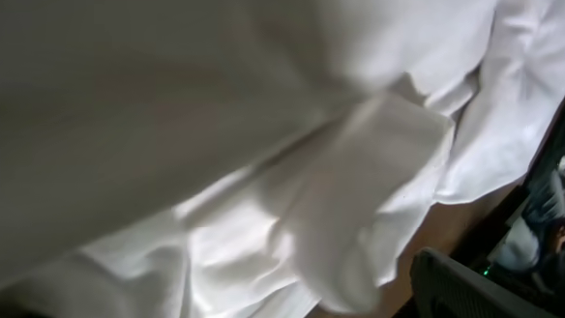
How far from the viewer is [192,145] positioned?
0.079m

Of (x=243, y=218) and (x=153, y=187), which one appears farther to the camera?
(x=243, y=218)

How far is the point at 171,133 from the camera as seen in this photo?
0.252 ft

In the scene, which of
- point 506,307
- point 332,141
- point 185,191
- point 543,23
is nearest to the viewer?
point 506,307

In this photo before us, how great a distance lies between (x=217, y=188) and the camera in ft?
0.289

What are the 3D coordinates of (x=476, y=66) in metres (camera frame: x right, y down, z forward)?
(0.101, -0.048, 0.161)

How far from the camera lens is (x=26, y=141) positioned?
63mm

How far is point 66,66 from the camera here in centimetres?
6.1

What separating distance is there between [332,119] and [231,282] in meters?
0.065

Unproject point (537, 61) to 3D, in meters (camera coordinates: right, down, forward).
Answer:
(0.153, -0.059, 0.186)

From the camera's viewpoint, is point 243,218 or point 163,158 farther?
point 243,218

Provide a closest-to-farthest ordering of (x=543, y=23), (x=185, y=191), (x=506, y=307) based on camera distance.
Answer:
1. (x=506, y=307)
2. (x=185, y=191)
3. (x=543, y=23)

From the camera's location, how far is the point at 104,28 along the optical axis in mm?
60

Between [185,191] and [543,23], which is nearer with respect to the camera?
[185,191]

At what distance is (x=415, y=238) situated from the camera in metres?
0.267

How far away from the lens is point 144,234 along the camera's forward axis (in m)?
0.081

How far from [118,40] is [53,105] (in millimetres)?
19

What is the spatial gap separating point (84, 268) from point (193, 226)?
2.7 centimetres

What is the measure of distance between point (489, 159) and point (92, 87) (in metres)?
0.228

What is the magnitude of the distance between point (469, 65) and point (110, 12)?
6.16 inches

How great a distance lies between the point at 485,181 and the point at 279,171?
0.192m

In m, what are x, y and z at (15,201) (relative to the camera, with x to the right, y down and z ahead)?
(-0.056, 0.009, 0.066)

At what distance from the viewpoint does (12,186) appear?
0.064 metres
